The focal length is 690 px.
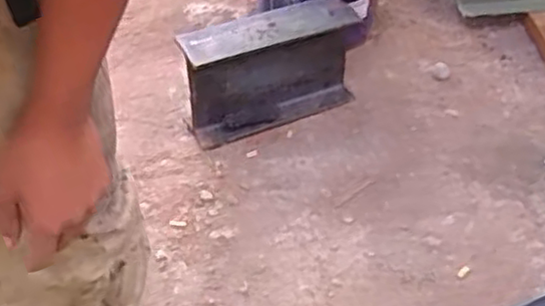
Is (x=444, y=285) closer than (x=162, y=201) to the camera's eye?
Yes

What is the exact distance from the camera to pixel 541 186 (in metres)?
1.24

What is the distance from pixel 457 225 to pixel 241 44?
1.621 ft

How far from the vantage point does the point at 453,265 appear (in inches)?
44.40

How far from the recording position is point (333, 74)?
1.43m

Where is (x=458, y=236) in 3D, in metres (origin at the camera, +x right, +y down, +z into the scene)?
(0.313, 0.140, 1.173)

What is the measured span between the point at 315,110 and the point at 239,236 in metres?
0.34

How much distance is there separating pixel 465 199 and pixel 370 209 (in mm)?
168

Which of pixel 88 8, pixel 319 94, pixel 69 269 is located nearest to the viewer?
pixel 88 8

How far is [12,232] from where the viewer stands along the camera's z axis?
0.60 metres

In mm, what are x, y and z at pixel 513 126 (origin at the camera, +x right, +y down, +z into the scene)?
(468, -51, 1358)

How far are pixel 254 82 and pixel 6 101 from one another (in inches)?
30.26

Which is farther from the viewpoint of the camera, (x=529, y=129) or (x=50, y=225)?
(x=529, y=129)

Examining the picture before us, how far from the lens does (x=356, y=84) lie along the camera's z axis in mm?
1459

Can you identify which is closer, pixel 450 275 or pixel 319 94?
pixel 450 275

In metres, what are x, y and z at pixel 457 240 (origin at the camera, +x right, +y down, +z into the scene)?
(0.309, 0.146, 1.166)

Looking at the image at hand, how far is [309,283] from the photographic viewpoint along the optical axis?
1119 mm

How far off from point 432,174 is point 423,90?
9.39 inches

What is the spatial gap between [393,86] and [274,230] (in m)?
0.45

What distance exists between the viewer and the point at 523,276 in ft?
3.64

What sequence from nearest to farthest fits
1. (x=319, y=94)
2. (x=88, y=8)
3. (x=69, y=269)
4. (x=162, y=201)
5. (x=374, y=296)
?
(x=88, y=8), (x=69, y=269), (x=374, y=296), (x=162, y=201), (x=319, y=94)

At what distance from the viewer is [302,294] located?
43.53 inches

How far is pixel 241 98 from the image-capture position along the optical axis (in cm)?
132.7
